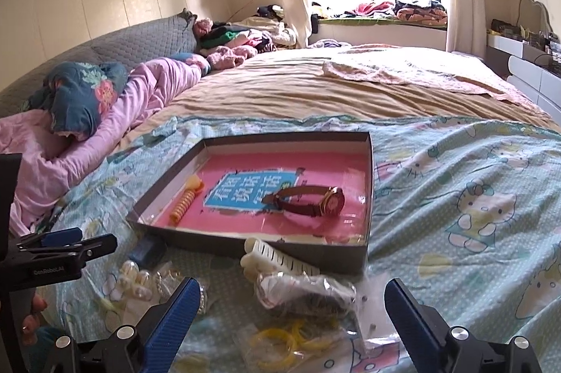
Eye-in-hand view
the small plastic bag near (320, 296) len	8 cm
the watch span	10 cm
farther item, the Hello Kitty sheet near (496, 221) vs the small plastic bag near (320, 296)	the Hello Kitty sheet
sensor-to-watch distance	27 cm
